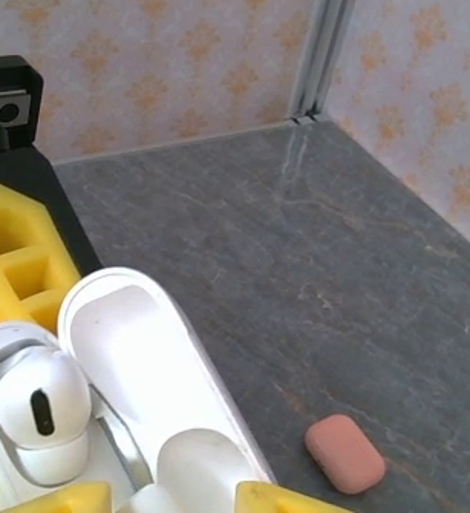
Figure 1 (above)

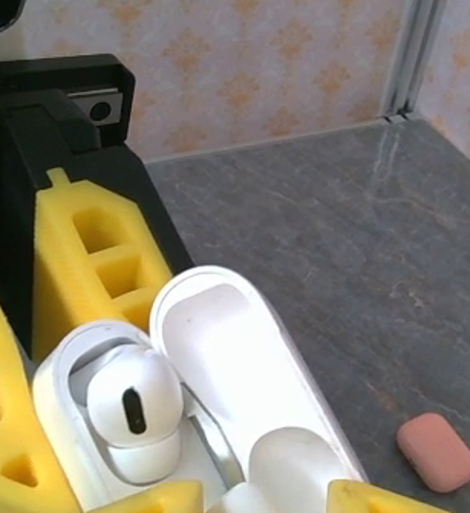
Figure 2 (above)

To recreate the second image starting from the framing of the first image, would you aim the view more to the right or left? left
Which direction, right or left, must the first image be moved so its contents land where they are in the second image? right
